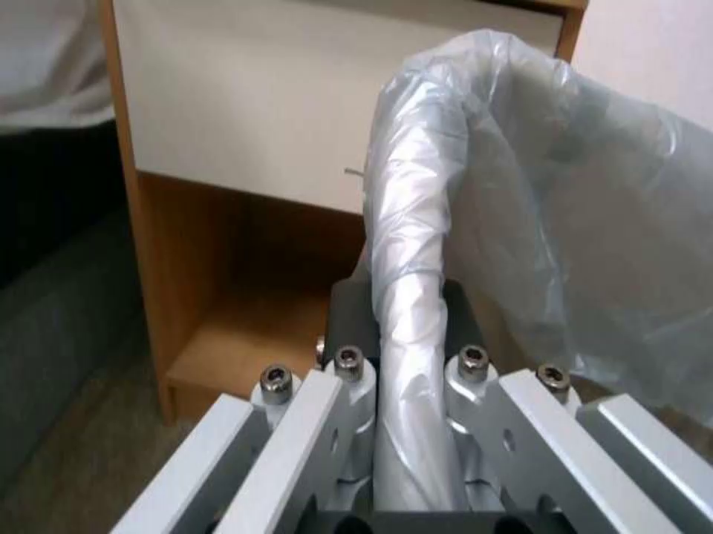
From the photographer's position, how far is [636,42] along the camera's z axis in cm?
57.2

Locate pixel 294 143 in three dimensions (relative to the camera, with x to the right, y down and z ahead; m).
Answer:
(-0.057, -0.083, 0.327)

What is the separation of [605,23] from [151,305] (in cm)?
72.9

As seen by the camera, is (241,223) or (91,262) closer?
(91,262)

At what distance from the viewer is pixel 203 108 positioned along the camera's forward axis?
327 mm

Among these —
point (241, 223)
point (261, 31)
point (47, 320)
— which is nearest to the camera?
point (261, 31)

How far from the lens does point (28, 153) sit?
1.183ft

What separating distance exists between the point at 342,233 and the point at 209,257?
10.05 inches

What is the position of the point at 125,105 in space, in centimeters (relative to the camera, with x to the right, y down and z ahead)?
(-21.6, -11.2, 33.6)

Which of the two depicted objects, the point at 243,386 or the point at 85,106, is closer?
the point at 85,106

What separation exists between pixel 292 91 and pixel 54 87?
0.784ft

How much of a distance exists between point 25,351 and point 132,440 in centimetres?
15.0

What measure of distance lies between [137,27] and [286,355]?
1.183 feet

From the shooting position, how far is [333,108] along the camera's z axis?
310 millimetres

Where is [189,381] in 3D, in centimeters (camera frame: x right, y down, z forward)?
(-23.0, 11.8, 49.6)

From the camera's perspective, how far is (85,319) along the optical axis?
20.01 inches

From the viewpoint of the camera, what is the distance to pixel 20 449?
1.436 ft

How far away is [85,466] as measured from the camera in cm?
46.1

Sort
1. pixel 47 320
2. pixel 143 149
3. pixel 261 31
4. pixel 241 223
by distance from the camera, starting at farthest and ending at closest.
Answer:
pixel 241 223, pixel 47 320, pixel 143 149, pixel 261 31

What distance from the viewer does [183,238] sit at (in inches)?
18.70

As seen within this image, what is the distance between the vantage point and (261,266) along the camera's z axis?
2.249 feet

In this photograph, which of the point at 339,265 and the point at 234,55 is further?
the point at 339,265

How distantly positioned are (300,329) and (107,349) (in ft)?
0.987
